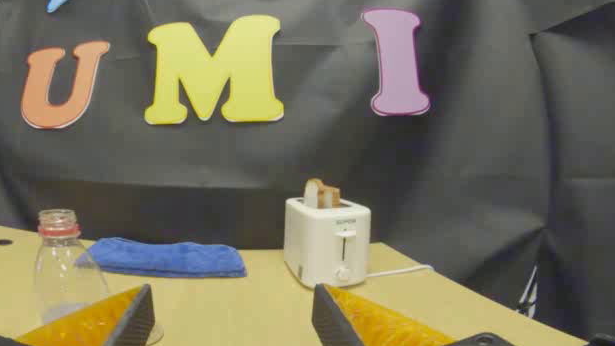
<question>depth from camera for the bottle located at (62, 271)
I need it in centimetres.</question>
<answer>16.1 centimetres.</answer>
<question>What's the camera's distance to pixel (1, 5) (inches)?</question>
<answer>27.6 inches.</answer>
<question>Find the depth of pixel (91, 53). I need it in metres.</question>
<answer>0.730 metres.</answer>
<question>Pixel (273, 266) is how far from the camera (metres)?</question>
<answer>0.665 metres.</answer>
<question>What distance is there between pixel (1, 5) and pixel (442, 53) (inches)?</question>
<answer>68.4 inches.</answer>
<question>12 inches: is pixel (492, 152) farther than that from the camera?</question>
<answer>Yes.</answer>
